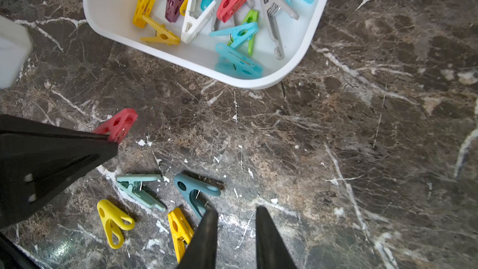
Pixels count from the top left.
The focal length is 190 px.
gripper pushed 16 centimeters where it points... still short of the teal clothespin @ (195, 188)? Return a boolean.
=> false
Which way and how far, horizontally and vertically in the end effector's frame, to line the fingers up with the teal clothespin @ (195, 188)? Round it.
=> Move 5 centimeters left and 7 centimeters down.
